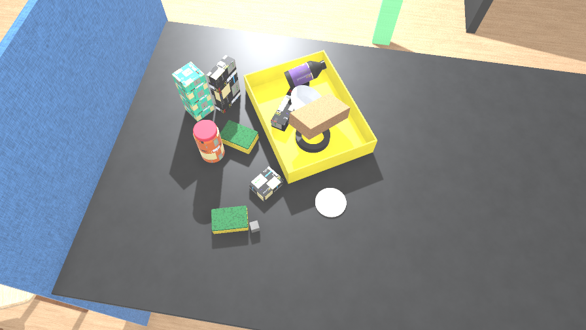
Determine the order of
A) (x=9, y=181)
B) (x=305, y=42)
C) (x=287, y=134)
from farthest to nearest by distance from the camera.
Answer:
1. (x=305, y=42)
2. (x=287, y=134)
3. (x=9, y=181)

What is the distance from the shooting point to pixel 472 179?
1255 mm

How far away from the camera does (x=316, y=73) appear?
1.31 m

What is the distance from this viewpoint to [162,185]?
1233mm

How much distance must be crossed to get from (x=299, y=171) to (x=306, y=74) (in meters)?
0.34

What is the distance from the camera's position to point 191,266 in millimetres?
1120

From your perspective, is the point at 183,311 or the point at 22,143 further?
the point at 183,311

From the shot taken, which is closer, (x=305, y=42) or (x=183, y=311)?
(x=183, y=311)

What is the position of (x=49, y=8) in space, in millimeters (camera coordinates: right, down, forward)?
(-568, -363, 921)

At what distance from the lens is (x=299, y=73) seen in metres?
1.31

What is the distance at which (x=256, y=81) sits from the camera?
1.39 metres

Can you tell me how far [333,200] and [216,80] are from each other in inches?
20.15

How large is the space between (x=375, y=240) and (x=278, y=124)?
479 mm

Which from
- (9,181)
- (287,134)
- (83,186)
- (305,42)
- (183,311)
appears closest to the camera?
(9,181)

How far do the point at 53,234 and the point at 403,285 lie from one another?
37.88 inches

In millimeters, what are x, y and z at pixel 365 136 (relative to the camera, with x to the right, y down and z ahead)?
(239, -93, 1294)

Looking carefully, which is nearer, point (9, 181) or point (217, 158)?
point (9, 181)

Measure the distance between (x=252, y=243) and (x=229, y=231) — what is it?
0.07 m

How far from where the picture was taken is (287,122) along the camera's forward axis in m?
1.31

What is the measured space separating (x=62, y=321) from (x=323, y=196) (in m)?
1.45

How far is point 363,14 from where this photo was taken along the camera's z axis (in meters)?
2.75

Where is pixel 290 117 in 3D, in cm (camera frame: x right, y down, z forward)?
(-0.9, -14.7, 122.8)

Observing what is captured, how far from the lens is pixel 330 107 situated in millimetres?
1254
